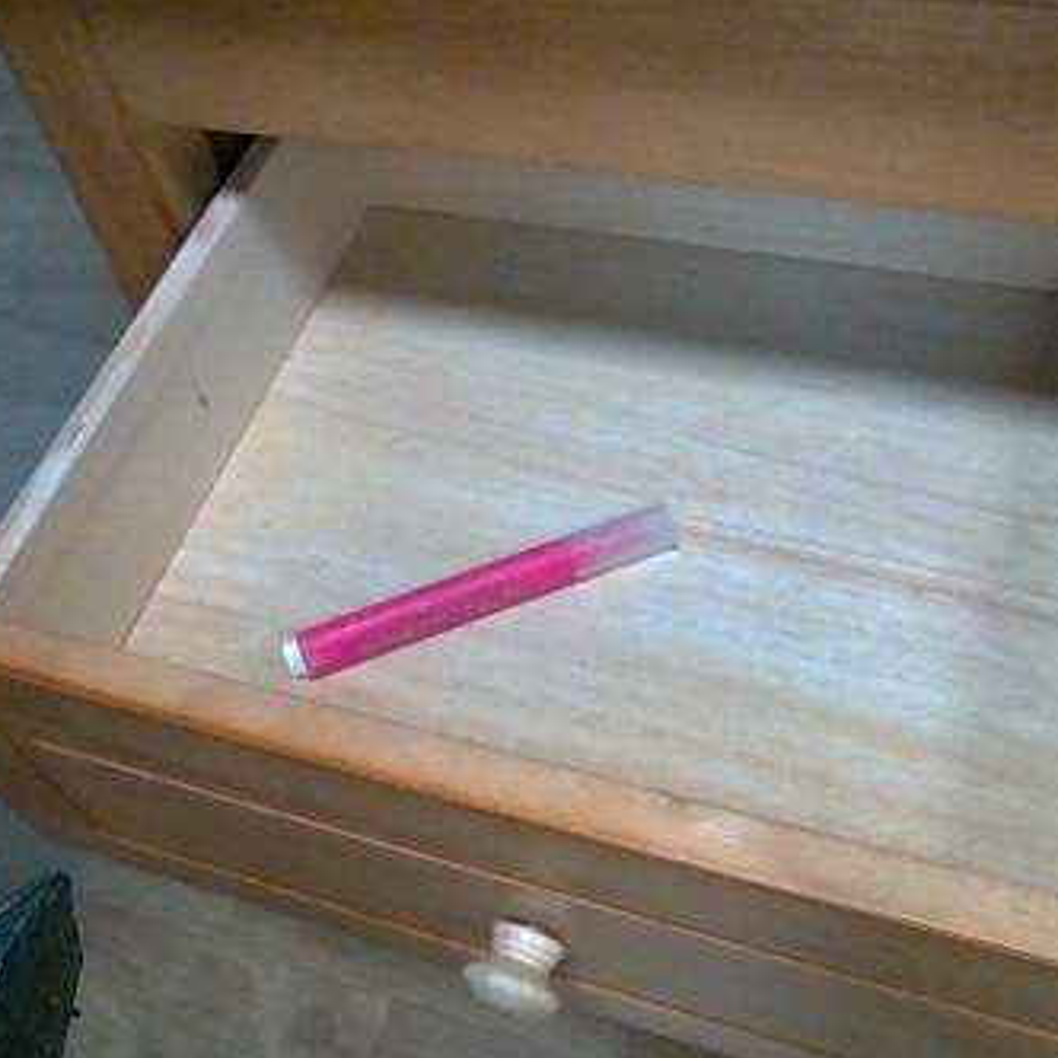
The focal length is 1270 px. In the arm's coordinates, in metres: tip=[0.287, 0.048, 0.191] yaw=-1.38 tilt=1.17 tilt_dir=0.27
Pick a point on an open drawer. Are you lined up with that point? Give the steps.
Open drawer: at (501, 833)
Spot straight below the gripper: below the image
Error right in the image ≈ -0.025 m
Error up in the image ≈ 0.080 m
Image right, in the arm's axes = (cos(yaw), sin(yaw)) = (cos(-1.38), sin(-1.38)) = (0.190, -0.982)
Image up, in the arm's axes = (-sin(yaw), cos(yaw)) = (0.982, 0.190)
Move = error right · image right + error up · image up = -0.025 · (0.190, -0.982) + 0.080 · (0.982, 0.190) = (0.074, 0.040) m
Target = tip + move = (0.287, 0.048) + (0.074, 0.040) = (0.361, 0.088) m
Length of the move = √(0.074² + 0.040²) = 0.084 m
Lined up (within 0.02 m)? 0.084 ≥ 0.02, so no
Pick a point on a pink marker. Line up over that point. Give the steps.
Pink marker: at (476, 597)
Spot straight below the gripper: below the image
Error right in the image ≈ -0.043 m
Error up in the image ≈ 0.201 m
Image right, in the arm's axes = (cos(yaw), sin(yaw)) = (cos(-1.38), sin(-1.38)) = (0.190, -0.982)
Image up, in the arm's axes = (-sin(yaw), cos(yaw)) = (0.982, 0.190)
Move = error right · image right + error up · image up = -0.043 · (0.190, -0.982) + 0.201 · (0.982, 0.190) = (0.189, 0.080) m
Target = tip + move = (0.287, 0.048) + (0.189, 0.080) = (0.476, 0.128) m
Length of the move = √(0.189² + 0.080²) = 0.205 m
Lined up before the move (within 0.02 m)? 0.205 ≥ 0.02, so no
